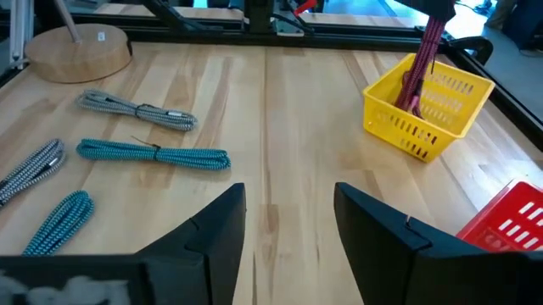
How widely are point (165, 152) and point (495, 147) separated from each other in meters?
0.400

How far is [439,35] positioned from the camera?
27.5 centimetres

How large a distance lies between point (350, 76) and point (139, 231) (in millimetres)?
375

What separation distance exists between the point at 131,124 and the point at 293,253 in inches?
9.82

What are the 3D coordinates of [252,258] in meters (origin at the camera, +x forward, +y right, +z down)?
(0.232, -0.015, 0.090)

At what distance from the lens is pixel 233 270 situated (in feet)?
0.276

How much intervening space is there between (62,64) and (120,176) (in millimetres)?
221

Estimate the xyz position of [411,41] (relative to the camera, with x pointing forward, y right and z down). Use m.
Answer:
(0.519, 0.269, -0.209)

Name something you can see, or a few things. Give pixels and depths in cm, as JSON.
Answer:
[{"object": "yellow basket", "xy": [405, 136], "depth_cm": 31.5}]

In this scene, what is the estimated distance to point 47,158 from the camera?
28.3 cm

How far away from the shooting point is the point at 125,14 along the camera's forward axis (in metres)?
0.537

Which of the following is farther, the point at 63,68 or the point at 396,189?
the point at 63,68

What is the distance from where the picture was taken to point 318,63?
0.473 meters

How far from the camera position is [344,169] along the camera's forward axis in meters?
0.307

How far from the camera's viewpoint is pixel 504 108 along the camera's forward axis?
397 mm

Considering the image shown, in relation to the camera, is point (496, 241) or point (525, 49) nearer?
point (496, 241)

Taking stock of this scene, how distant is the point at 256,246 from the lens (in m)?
0.239

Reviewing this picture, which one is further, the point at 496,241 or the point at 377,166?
the point at 377,166
